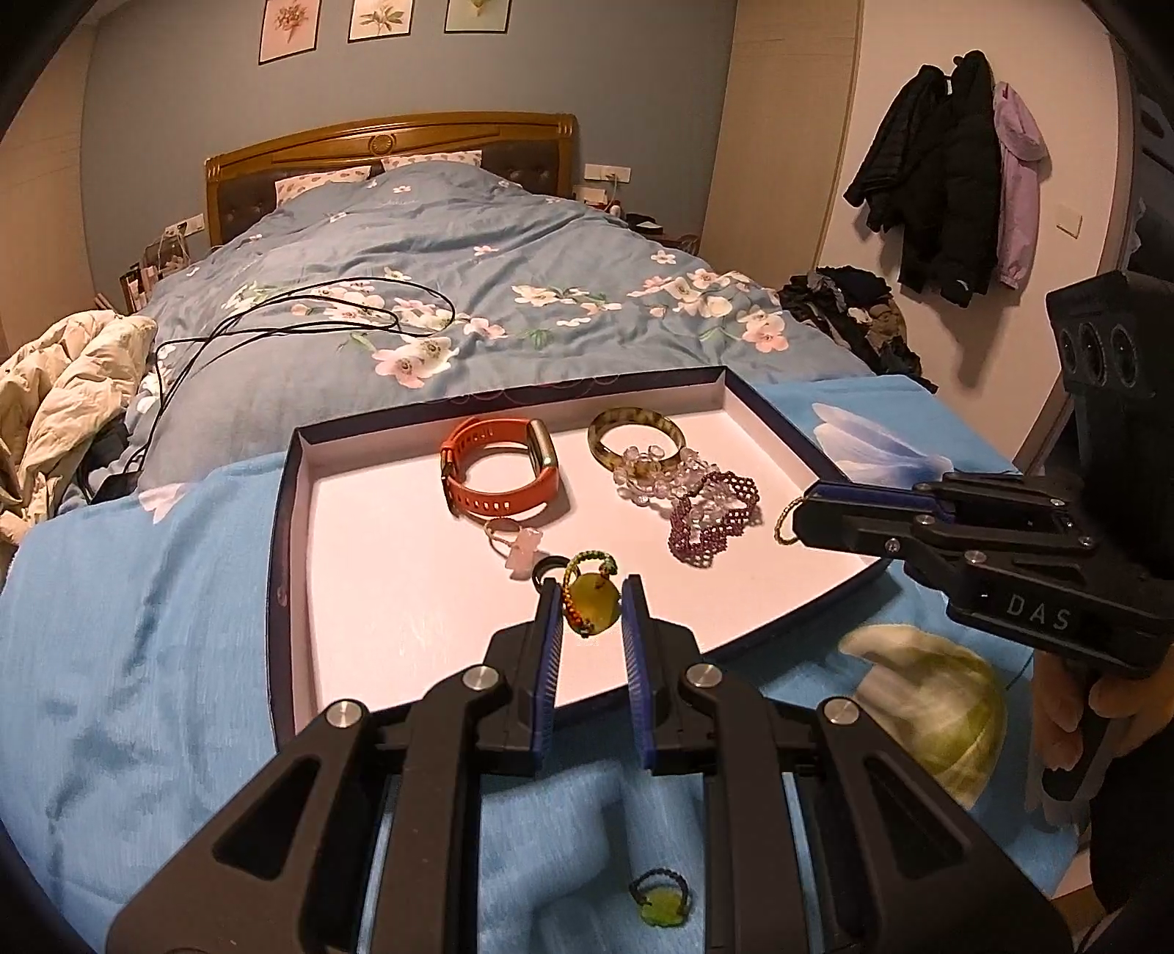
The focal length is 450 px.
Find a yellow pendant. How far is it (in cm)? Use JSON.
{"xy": [593, 594], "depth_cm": 12.0}
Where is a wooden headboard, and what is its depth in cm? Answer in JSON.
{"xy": [527, 150], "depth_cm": 170.4}
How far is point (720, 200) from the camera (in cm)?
214.6
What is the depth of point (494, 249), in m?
0.99
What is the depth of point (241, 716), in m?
0.12
